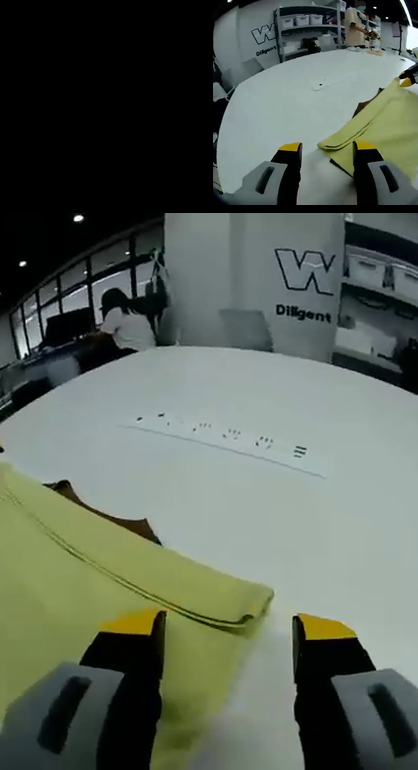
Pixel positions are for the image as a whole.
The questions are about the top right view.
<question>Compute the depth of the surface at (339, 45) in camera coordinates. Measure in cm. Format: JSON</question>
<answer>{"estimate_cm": 204.6}</answer>
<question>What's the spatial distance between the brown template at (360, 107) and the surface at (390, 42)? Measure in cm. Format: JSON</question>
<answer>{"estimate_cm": 494.6}</answer>
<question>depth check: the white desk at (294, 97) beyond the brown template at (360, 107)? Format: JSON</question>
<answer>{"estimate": true}</answer>
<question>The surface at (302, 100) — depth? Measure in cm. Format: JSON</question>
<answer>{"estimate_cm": 25.6}</answer>
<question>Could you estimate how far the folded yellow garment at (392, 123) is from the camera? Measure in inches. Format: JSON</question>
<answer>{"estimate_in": 5.5}</answer>
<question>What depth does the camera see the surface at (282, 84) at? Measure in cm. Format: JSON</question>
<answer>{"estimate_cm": 36.0}</answer>
